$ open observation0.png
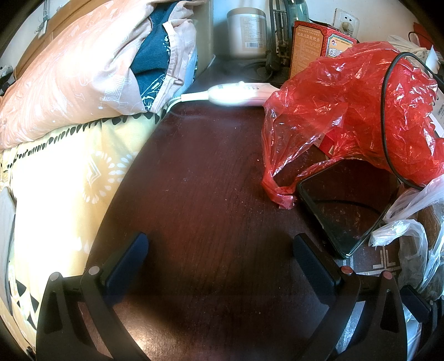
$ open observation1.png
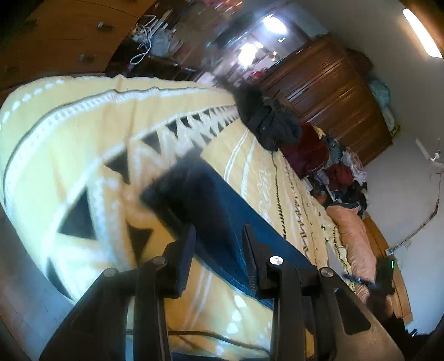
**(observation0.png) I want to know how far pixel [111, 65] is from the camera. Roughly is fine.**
Close to 115 mm.

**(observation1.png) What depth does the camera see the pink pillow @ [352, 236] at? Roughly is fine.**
It's 1135 mm away.

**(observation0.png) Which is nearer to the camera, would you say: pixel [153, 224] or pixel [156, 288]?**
Pixel [156, 288], by the look of it.

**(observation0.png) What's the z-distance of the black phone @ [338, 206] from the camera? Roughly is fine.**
Maybe 119 mm.

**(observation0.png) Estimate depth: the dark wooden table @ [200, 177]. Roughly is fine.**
Roughly 144 mm.

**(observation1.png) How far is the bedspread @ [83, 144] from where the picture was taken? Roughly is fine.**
Around 119 mm.

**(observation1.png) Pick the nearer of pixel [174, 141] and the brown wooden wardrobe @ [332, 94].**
Pixel [174, 141].

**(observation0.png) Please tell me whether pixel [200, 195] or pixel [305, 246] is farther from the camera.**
Pixel [200, 195] is deeper.

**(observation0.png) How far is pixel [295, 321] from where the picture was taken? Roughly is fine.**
Approximately 76 mm.

